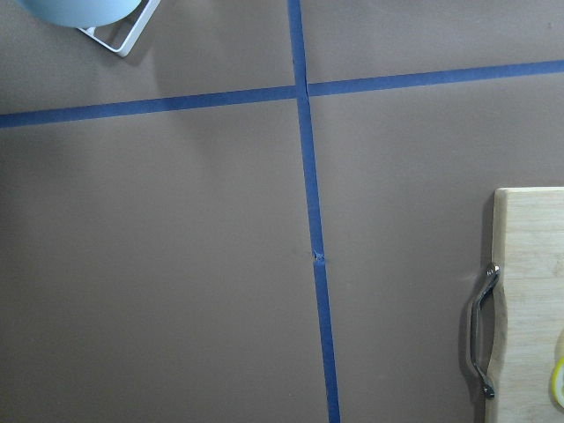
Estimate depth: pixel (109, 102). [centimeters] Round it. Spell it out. thirty-two centimetres
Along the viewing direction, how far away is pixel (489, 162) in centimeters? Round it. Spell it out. thirty-four centimetres
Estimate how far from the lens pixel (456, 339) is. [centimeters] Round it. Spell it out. thirty-five centimetres
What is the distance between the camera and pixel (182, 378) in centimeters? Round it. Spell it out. thirty-four centimetres
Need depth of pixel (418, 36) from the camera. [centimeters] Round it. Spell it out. thirty-two centimetres
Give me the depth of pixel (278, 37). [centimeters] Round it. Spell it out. thirty-two centimetres
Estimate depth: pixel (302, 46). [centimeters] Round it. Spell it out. thirty-two centimetres
